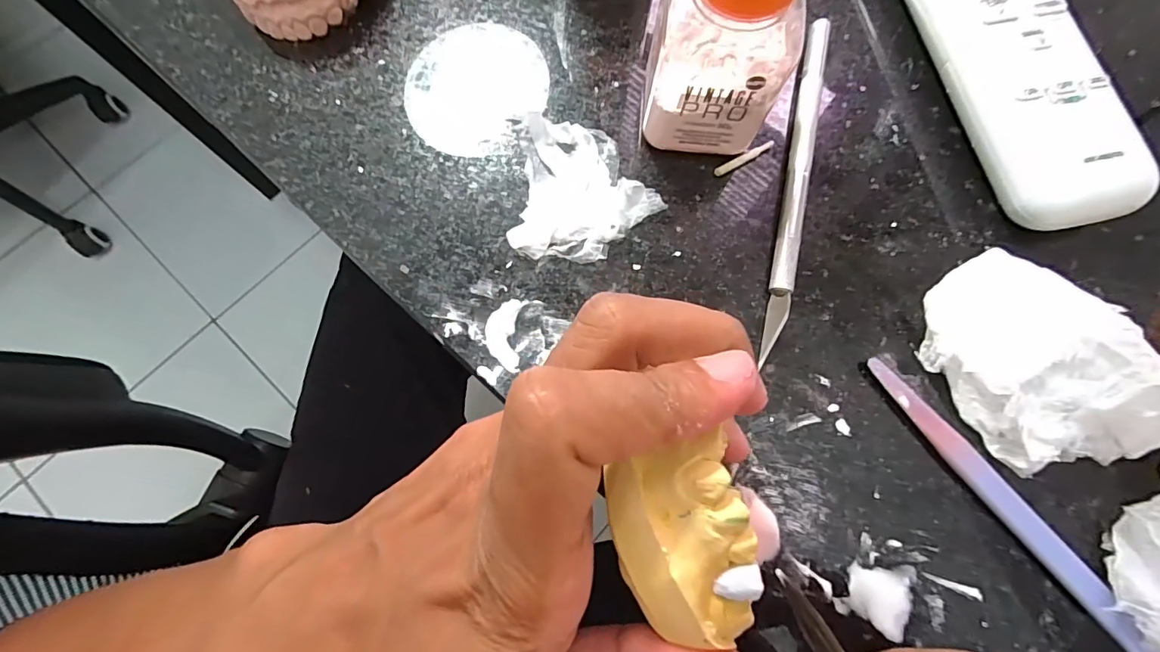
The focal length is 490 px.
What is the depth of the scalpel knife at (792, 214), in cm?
18.0
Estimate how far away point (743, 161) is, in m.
0.181
